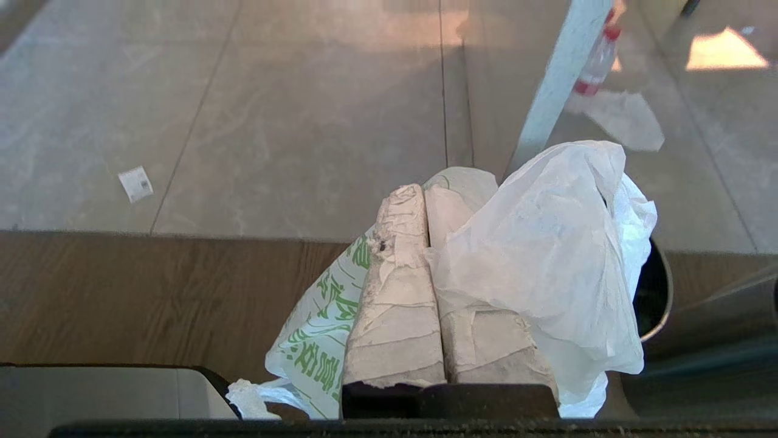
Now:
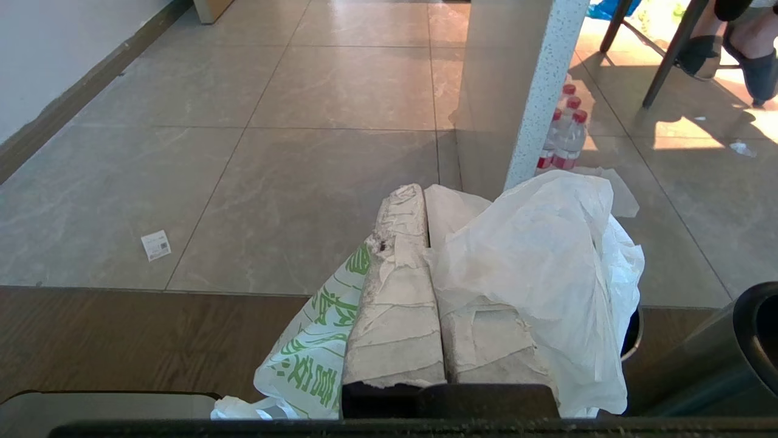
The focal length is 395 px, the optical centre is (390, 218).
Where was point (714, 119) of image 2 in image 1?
[763, 31]
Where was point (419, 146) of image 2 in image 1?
[423, 66]
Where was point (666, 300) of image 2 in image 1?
[682, 243]
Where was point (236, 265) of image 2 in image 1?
[224, 206]
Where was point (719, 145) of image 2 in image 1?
[764, 64]
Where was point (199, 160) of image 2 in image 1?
[175, 83]
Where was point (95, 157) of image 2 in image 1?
[58, 79]
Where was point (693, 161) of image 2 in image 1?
[731, 84]
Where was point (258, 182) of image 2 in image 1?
[243, 110]
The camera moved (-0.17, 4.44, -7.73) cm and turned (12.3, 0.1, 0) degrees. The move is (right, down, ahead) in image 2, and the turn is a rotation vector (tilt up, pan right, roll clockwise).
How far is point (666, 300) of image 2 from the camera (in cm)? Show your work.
In image 1: (682, 243)
Lens distortion: small
With the camera's turn undone = (682, 243) rotated by (-12.3, -0.1, 0) degrees = (692, 331)
Shift in y = 331 − 300 = 31 px
Pixels from centre = 331 − 218 = 113 px
Depth = (focal length × move down − pixels from centre × move ahead) ÷ shift = (395 × 4.44 − 113 × (-7.73)) ÷ 31 = (1753.8 − (-873.49)) ÷ 31 = 2627.29 ÷ 31 = 84.8 cm
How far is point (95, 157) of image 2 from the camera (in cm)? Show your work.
In image 1: (58, 79)
Lens distortion: small
With the camera's turn undone = (58, 79) rotated by (-12.3, -0.1, 0) degrees = (73, 169)
Shift in x = 73 − 95 = -22 px
Pixels from centre = 73 − 390 = -317 px
Depth = (focal length × move right − pixels from centre × move ahead) ÷ shift = (395 × (-0.17) − (-317) × (-7.73)) ÷ (-22) = (-67.15 − 2450.41) ÷ (-22) = -2517.56 ÷ (-22) = 114.4 cm
